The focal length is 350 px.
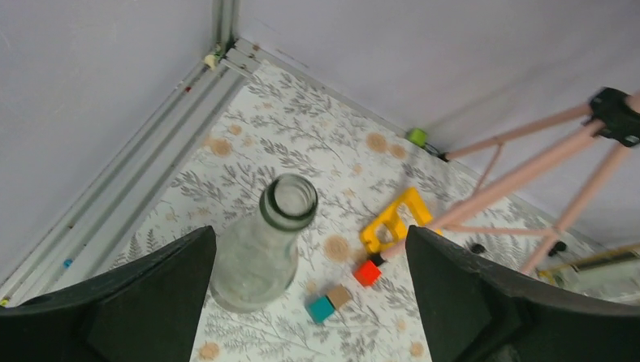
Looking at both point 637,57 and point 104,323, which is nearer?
point 104,323

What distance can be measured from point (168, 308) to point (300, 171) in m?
0.436

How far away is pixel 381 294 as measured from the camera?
0.489 meters

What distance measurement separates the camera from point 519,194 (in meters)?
0.644

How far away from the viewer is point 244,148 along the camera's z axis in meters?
0.520

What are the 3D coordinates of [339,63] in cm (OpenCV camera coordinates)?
(3.2, -19.2, 57.7)

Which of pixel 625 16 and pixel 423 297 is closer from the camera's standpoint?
pixel 423 297

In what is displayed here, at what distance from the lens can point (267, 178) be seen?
20.12 inches

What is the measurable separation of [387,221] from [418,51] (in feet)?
0.815

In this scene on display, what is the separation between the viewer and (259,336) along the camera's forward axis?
1.384ft

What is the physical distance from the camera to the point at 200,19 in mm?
527

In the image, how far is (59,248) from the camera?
41.6cm

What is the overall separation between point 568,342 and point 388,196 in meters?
0.508

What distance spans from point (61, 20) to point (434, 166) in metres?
0.538

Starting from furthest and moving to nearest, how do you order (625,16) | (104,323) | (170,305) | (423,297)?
1. (625,16)
2. (423,297)
3. (170,305)
4. (104,323)

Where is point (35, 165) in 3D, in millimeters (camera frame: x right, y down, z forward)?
(-298, -16, 358)

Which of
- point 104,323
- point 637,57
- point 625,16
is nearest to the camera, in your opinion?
point 104,323

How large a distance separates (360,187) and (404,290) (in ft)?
0.546

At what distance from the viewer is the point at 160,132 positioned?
51.6 cm

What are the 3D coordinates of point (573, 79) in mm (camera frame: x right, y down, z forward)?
(318, -126, 440)

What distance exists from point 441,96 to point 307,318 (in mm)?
384

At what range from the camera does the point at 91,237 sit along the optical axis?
42.9cm

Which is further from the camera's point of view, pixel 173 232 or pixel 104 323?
pixel 173 232
